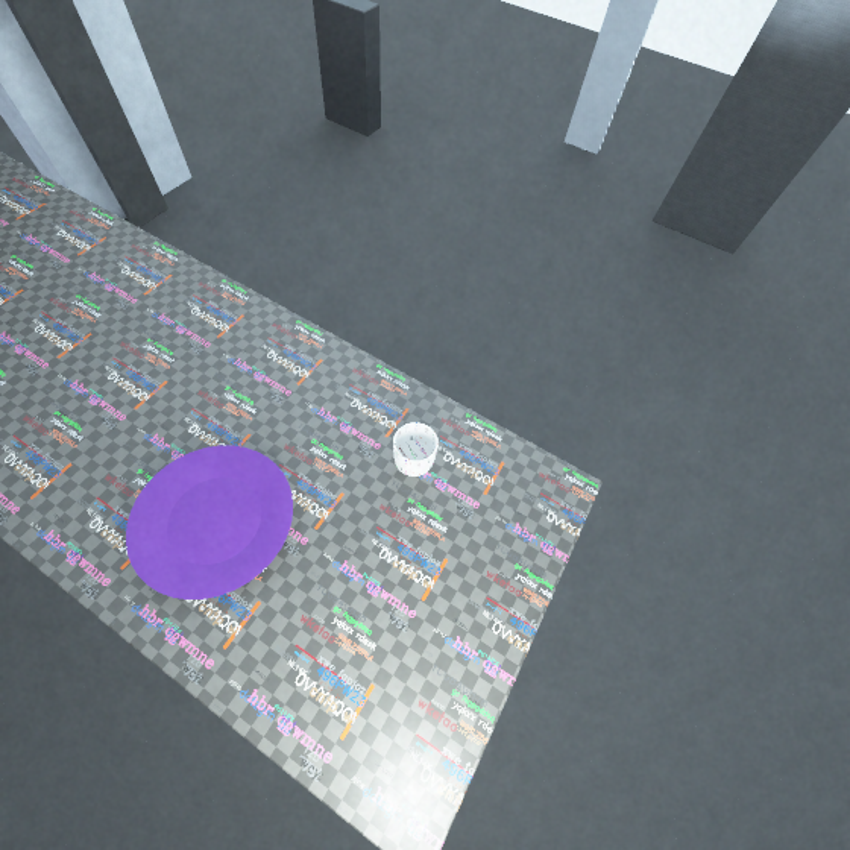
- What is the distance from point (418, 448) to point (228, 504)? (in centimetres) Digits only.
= 33.6
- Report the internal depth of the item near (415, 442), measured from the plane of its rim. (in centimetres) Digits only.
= 5.7
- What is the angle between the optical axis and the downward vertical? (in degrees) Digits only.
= 30
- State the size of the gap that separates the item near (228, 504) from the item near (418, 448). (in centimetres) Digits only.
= 18.2
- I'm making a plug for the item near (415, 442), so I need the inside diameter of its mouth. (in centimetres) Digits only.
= 7.0
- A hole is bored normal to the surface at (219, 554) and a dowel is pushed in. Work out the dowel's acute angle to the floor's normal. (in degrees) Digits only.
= 1
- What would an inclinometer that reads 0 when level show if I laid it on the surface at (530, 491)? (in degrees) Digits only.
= 0
